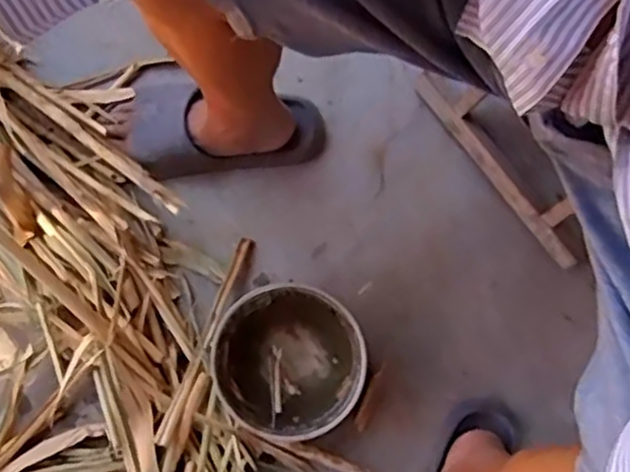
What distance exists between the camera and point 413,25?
49.3 centimetres

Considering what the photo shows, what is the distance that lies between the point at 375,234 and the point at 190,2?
0.445 metres

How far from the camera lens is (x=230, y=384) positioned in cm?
77.1

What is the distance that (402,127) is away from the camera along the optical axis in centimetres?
88.4

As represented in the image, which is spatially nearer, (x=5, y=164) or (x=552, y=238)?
(x=5, y=164)

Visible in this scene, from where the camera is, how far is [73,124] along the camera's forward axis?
0.789 meters

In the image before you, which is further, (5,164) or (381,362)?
(381,362)

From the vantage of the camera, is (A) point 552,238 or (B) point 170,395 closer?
(B) point 170,395

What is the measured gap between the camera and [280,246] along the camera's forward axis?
2.760 ft

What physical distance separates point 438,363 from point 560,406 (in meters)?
0.140

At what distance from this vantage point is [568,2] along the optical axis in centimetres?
31.7

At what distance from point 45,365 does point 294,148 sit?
0.384 meters

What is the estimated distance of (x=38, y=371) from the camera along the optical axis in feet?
2.517

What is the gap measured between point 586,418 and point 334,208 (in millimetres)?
448

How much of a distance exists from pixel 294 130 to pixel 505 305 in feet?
1.051

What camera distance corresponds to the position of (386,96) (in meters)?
0.886

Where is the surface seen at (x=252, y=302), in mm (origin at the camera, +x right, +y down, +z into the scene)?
(-70, 74, 776)

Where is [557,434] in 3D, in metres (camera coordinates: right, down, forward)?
(0.265, 0.217, 0.784)

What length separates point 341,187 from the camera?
866mm

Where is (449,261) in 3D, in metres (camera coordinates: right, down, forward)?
(0.157, 0.029, 0.830)

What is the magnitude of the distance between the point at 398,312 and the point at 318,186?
182mm
